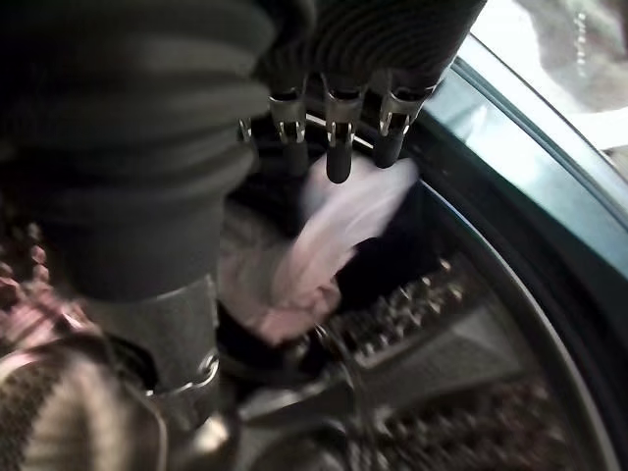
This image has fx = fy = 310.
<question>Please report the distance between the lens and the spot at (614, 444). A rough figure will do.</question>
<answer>approx. 6in</answer>
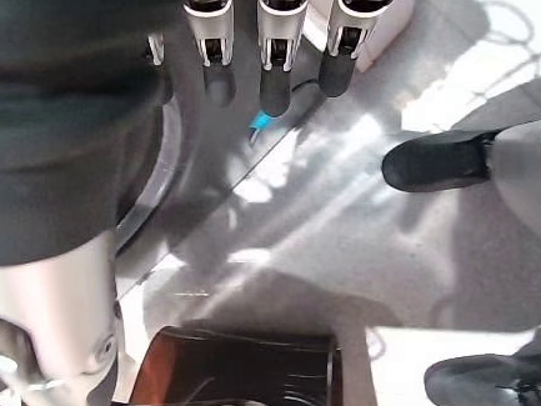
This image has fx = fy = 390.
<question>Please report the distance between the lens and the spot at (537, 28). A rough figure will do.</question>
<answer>approx. 20in</answer>
